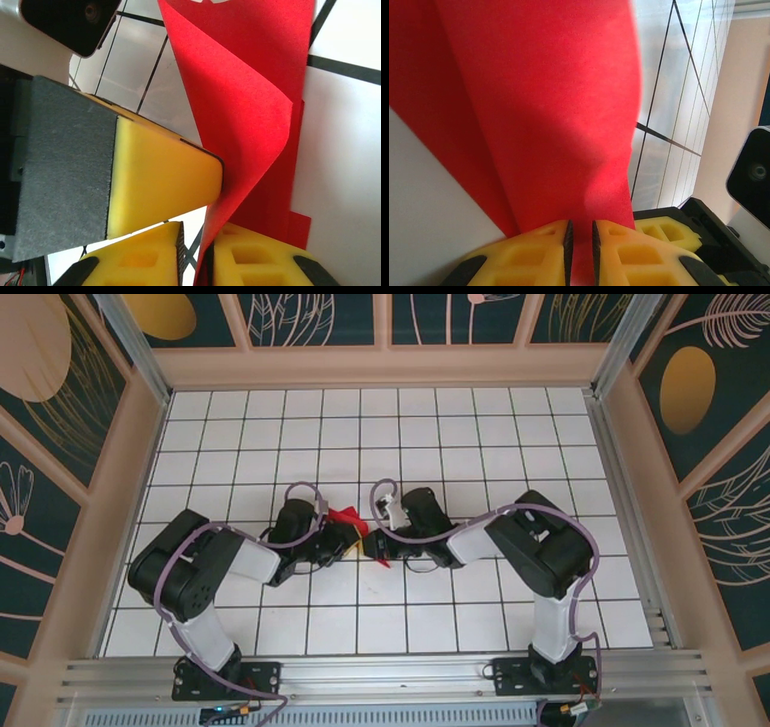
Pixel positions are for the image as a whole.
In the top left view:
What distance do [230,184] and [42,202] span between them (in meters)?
0.062

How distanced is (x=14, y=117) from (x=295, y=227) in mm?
102

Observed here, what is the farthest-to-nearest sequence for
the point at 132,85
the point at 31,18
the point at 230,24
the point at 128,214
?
the point at 132,85 → the point at 230,24 → the point at 31,18 → the point at 128,214

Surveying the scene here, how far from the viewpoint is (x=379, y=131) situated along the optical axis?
0.067m

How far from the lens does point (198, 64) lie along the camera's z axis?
0.113m

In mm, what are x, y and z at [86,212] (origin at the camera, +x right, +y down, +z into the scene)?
(-30, 19, 67)

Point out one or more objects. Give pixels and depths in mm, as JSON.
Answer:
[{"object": "red paper", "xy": [249, 107], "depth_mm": 90}]

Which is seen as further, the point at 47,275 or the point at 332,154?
the point at 47,275

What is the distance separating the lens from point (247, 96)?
91 millimetres

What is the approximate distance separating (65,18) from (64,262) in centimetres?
24.3

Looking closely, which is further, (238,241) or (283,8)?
(283,8)

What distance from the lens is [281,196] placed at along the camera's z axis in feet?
0.274

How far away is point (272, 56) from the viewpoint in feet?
0.311

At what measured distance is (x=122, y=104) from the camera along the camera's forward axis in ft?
0.643

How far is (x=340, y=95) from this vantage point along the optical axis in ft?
0.248

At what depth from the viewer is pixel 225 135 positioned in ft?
0.333

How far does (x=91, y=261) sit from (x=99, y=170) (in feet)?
0.080

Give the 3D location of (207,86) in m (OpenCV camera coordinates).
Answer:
(0.008, -0.027, 0.110)
